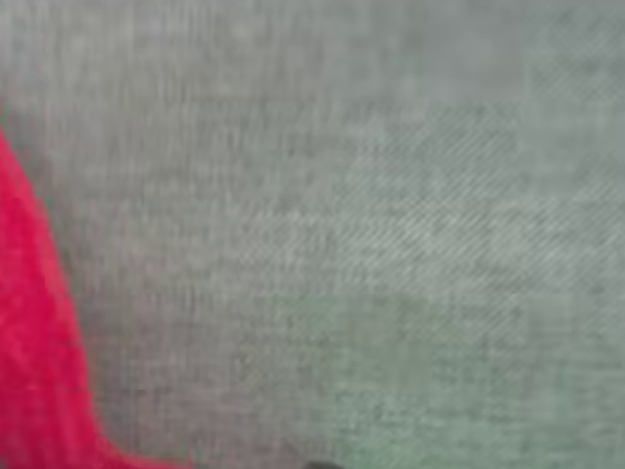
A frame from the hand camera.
* **camera-to-pixel 272,18 distance:** 10.8 centimeters
* **viewer distance to pixel 237,153:** 10.5 centimeters
* **pixel 618,213 distance to camera:** 10.7 centimeters
* **distance from camera to pixel 591,241:** 10.6 centimeters
* **3D distance between pixel 430,436 and pixel 98,448:** 4.4 centimeters
